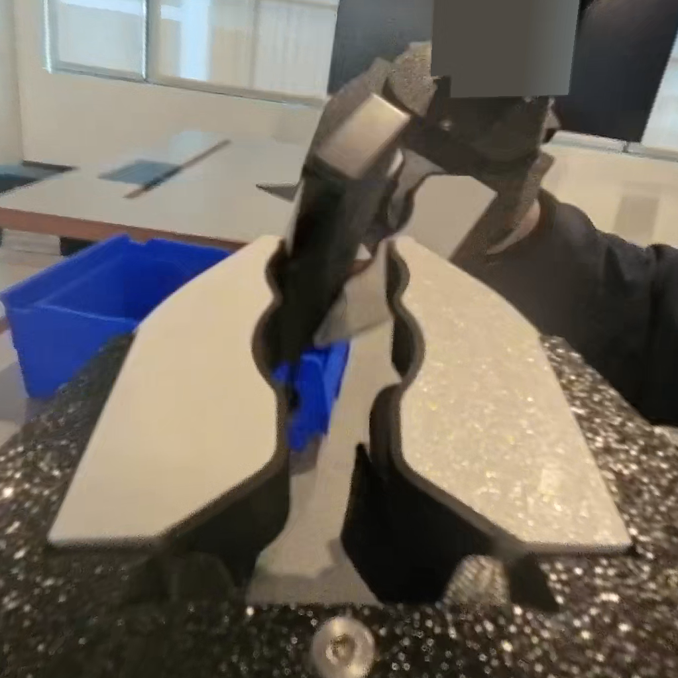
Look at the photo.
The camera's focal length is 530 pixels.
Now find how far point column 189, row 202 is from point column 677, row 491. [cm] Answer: roughly 98.2 cm
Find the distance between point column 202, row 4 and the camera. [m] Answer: Somewhere near 3.574 m.
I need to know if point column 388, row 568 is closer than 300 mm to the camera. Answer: No.
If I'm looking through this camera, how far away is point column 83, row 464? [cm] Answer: 7.3 cm or so.
